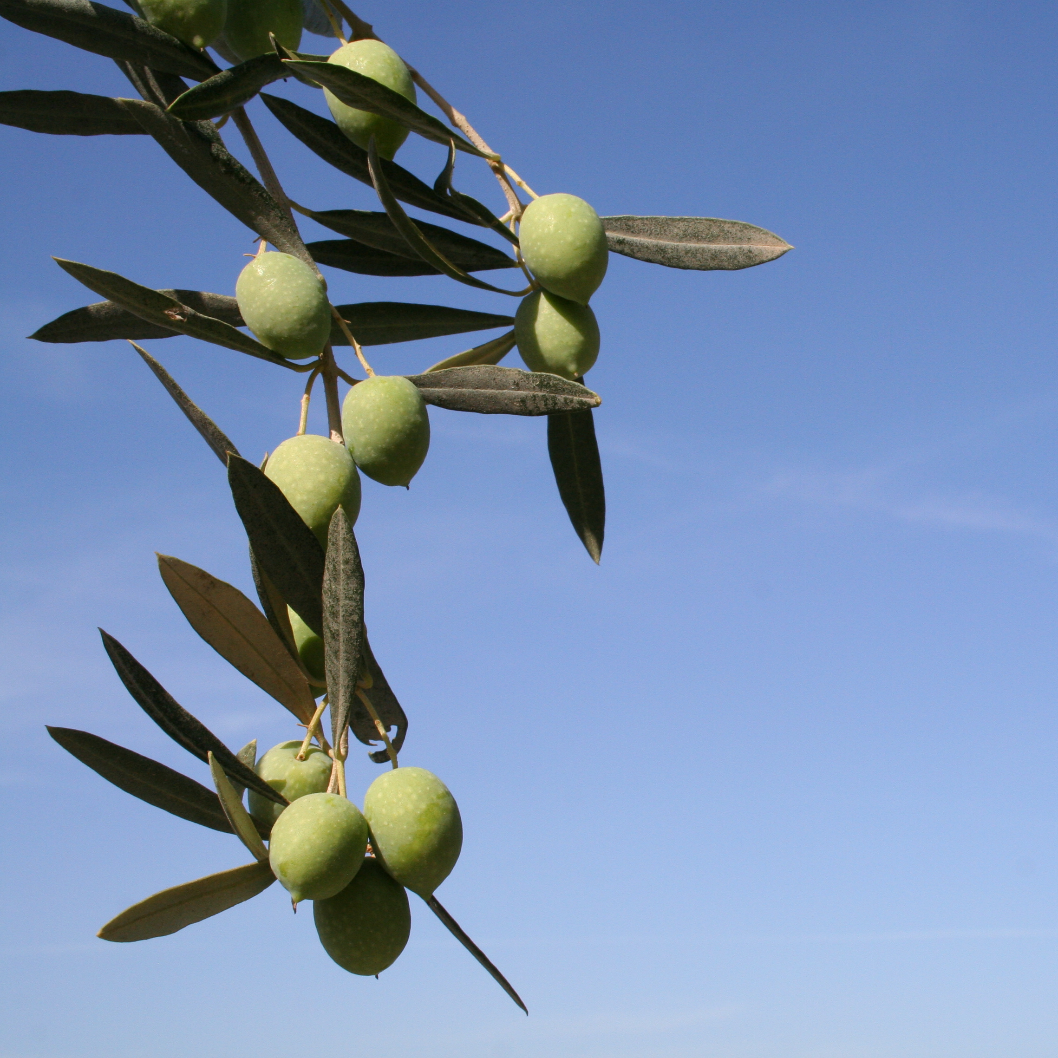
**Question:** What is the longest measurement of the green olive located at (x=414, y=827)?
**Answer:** Approx. 2.3 centimetres

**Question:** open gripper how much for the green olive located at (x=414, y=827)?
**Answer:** Approx. 1.6 centimetres

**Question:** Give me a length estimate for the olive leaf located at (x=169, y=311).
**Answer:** Approx. 5.1 centimetres

